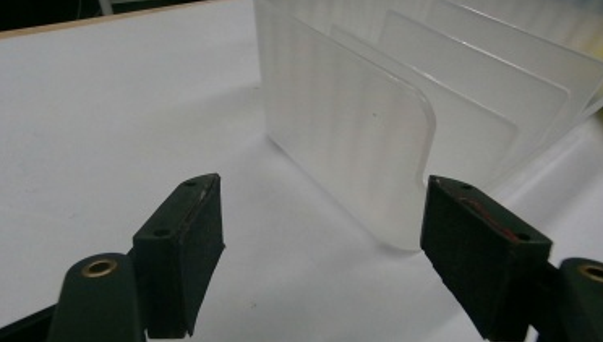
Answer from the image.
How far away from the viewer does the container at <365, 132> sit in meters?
about 0.152 m
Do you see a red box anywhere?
no
